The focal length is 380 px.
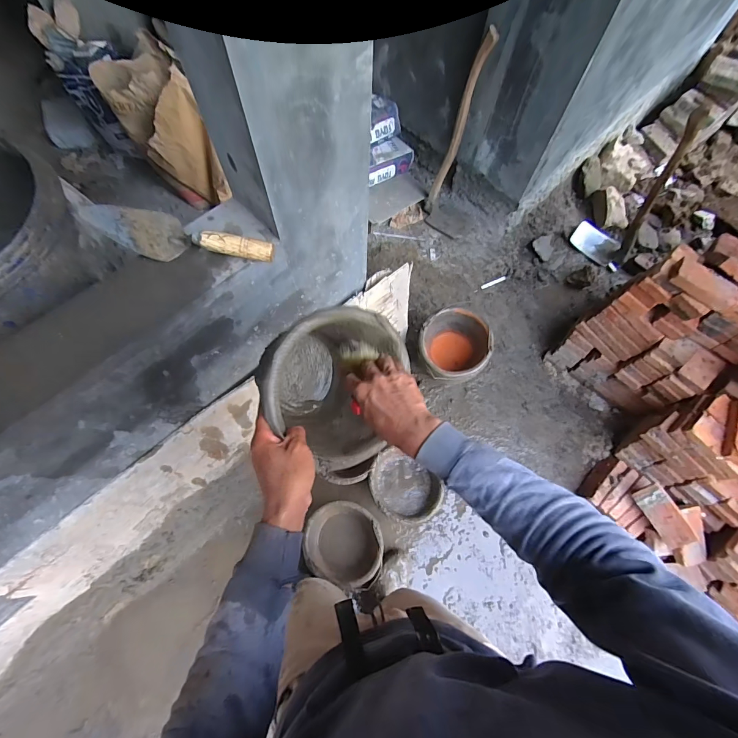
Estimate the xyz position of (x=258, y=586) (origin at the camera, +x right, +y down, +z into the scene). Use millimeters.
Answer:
(-113, 222, 384)

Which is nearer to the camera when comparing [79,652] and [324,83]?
[324,83]

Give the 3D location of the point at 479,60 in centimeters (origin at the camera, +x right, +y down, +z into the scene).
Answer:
(39.0, -108.8, 132.7)

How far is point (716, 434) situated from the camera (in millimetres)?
1101

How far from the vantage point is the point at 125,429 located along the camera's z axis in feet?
2.45

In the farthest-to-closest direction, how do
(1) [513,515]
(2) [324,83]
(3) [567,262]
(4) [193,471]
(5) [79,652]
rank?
(3) [567,262], (5) [79,652], (4) [193,471], (2) [324,83], (1) [513,515]

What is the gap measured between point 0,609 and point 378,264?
167.1 cm

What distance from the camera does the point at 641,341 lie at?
128.9 centimetres

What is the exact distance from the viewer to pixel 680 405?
4.132 feet

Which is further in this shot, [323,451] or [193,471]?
[193,471]

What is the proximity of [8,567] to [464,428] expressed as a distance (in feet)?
4.46

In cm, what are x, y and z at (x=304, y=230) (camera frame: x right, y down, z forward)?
(-12.1, -26.0, 70.5)

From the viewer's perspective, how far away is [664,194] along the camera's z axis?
6.585ft

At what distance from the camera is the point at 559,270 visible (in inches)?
72.51

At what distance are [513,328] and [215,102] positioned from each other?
1483 mm

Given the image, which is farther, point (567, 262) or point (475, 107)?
point (567, 262)

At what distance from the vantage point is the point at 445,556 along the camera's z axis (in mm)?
1348

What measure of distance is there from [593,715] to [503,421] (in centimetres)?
131.8

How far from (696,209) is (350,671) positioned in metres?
2.66

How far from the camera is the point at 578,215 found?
2.02 m

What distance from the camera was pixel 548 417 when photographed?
1552 mm

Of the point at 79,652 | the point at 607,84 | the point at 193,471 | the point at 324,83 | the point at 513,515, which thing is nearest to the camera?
the point at 513,515

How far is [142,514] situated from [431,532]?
3.053 ft
